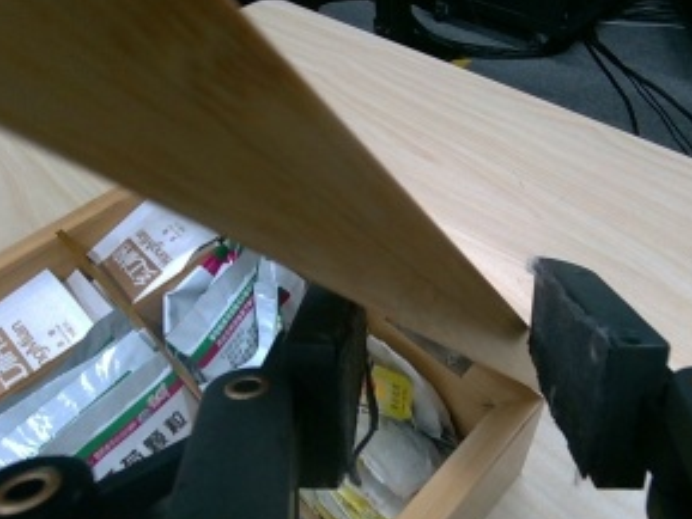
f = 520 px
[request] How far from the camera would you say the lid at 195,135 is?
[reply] 4.4 centimetres.
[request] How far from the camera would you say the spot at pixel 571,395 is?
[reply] 7.9 centimetres.
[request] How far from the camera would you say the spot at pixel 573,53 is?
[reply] 158.8 centimetres.
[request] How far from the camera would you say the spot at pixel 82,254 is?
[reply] 26.3 centimetres.
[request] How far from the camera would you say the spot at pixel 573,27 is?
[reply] 150.7 centimetres.
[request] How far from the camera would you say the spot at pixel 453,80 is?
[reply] 44.6 centimetres.
